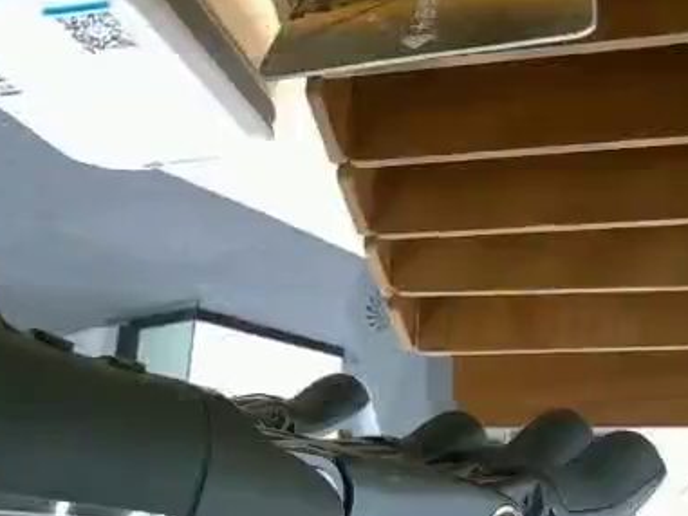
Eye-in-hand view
Q1. So how far away from us is point <398, 233> in this picture? In mm, please. Leave out the unit.
A1. 206

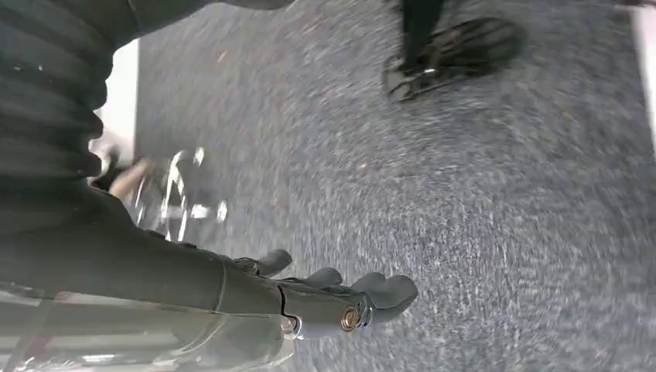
Q2. So how far away from us is point <335, 344> in this picture? In mm, please. Leave out the unit.
A2. 923

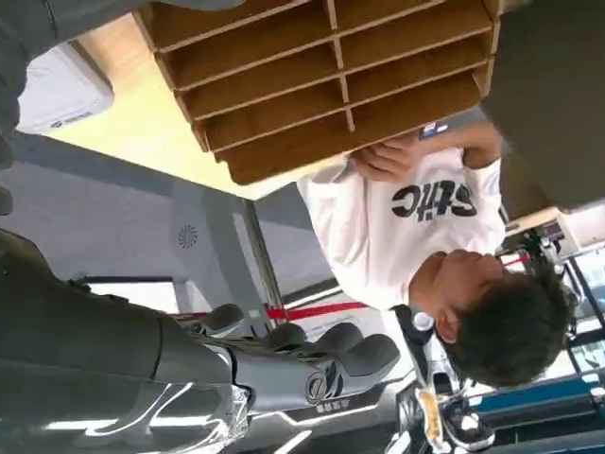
Q3. So how far away from us is point <374, 216> in this picture? In mm, please. Leave out the unit.
A3. 824

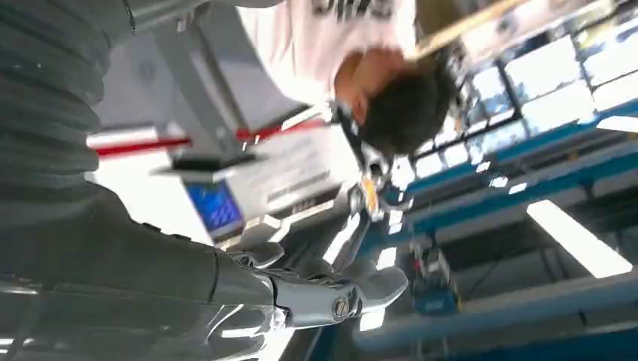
Q4. So how far away from us is point <457, 57> in this picture? In mm, please. Leave out the unit.
A4. 3695

